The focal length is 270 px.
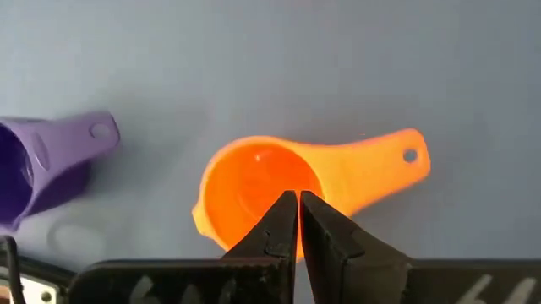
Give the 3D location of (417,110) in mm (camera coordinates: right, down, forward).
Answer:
(97, -30, 183)

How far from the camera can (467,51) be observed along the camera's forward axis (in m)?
0.17

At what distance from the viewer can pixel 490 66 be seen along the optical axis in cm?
17.2

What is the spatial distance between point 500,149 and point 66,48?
1.103ft

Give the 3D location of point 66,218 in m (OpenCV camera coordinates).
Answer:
(-0.185, 0.057, 0.242)

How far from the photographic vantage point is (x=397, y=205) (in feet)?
0.63

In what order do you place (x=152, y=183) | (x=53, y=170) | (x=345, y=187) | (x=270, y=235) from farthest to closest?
(x=152, y=183) → (x=53, y=170) → (x=345, y=187) → (x=270, y=235)

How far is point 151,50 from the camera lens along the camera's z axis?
21.3 centimetres

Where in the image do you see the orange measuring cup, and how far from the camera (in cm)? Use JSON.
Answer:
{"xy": [253, 182], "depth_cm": 18.9}

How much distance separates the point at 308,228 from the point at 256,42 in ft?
0.51

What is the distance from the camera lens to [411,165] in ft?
0.49

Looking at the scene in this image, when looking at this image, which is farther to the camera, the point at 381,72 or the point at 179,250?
the point at 179,250

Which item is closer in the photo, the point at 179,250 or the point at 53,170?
the point at 53,170

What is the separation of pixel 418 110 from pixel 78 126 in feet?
0.76

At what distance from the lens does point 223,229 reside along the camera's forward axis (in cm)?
16.2

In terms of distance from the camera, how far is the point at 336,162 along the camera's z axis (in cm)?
14.1

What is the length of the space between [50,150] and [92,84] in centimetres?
7.3

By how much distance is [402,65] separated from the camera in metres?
0.18
